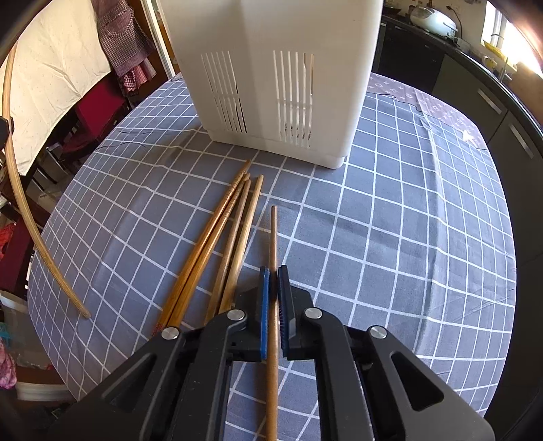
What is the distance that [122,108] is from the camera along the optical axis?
0.976 meters

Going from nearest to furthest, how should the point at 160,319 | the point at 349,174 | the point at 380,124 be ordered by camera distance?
the point at 160,319 < the point at 349,174 < the point at 380,124

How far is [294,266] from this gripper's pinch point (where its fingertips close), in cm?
1.8

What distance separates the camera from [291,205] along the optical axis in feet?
0.499

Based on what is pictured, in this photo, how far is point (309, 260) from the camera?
0.133 m

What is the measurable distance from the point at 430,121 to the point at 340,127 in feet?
0.666

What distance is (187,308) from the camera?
0.408 ft

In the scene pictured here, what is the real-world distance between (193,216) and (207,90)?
10.0cm

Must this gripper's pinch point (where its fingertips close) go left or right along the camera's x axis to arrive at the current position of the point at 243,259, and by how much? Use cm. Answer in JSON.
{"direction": "left", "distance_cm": 1.9}

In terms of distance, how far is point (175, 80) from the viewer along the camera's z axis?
298 mm

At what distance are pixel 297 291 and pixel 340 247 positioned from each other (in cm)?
5.4

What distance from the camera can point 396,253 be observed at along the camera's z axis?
5.05 inches

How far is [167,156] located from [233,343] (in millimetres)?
192

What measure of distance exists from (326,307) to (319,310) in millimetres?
44

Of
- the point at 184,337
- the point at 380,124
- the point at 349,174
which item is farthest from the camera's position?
the point at 380,124

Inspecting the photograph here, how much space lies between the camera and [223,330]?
0.228ft

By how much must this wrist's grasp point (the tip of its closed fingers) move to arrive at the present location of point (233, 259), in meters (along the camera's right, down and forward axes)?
(-0.025, -0.014, 0.004)

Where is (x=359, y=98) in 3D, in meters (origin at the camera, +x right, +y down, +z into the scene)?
(0.053, -0.074, 0.099)

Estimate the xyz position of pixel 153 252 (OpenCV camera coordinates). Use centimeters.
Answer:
(-9.1, 2.2, 14.5)

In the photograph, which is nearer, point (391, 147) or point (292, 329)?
point (292, 329)

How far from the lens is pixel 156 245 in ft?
0.482

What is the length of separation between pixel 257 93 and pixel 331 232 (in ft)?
0.354

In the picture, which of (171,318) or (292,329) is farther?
(171,318)

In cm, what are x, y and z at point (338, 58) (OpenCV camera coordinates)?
(3.5, -8.6, 7.9)

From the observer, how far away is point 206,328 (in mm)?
70

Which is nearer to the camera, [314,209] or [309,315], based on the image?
[309,315]

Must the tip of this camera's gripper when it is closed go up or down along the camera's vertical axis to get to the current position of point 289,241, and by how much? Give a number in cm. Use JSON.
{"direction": "up", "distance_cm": 2.5}
